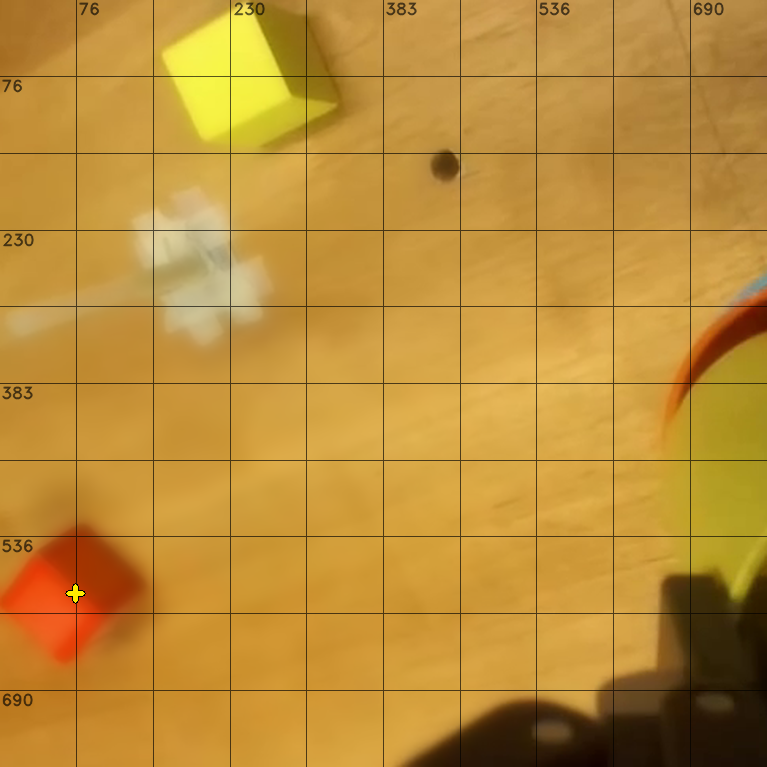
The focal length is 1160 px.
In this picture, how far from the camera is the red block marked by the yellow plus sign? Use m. Relative to the camera, the red block marked by the yellow plus sign sits at a depth of 0.443 m.
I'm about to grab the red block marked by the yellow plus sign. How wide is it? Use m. To grasp the red block marked by the yellow plus sign, the gripper must open about 0.047 m.
